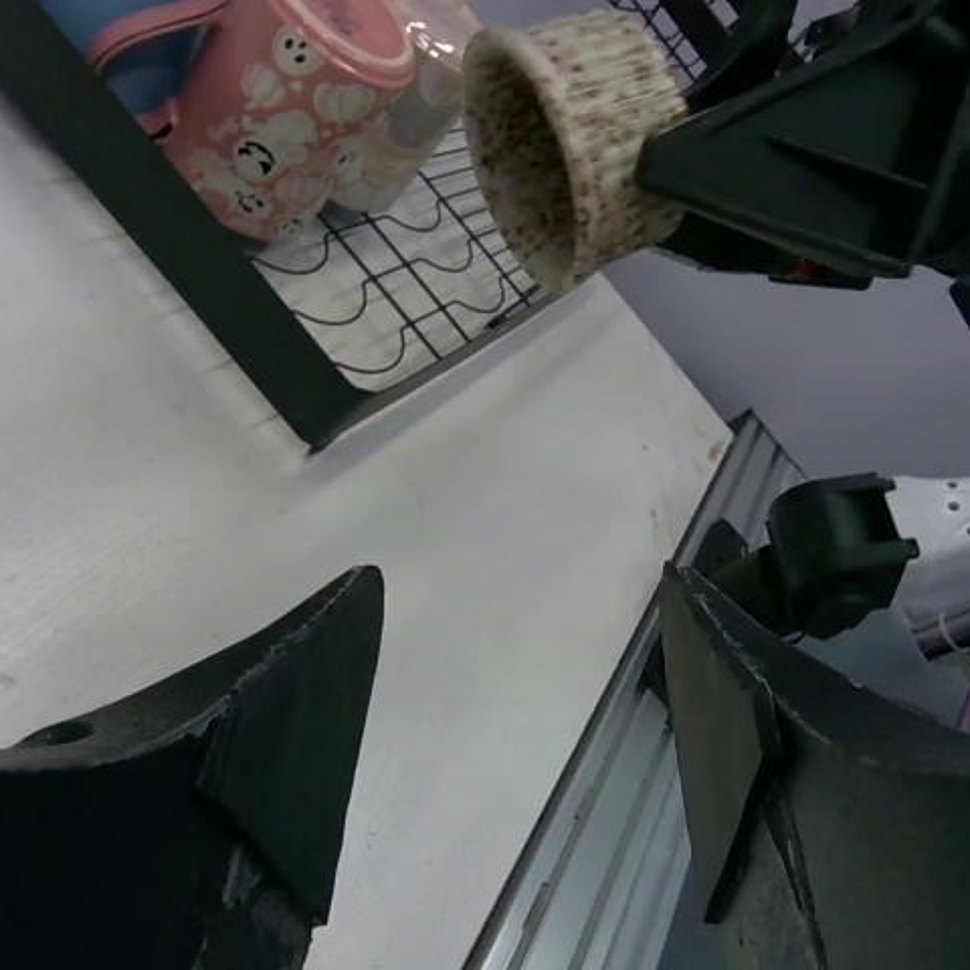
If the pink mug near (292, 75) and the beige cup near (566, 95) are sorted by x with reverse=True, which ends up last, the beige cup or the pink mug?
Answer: the pink mug
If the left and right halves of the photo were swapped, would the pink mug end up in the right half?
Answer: yes
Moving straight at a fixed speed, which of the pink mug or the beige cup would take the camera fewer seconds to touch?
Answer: the beige cup
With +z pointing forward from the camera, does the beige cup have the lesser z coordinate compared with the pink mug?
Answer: yes
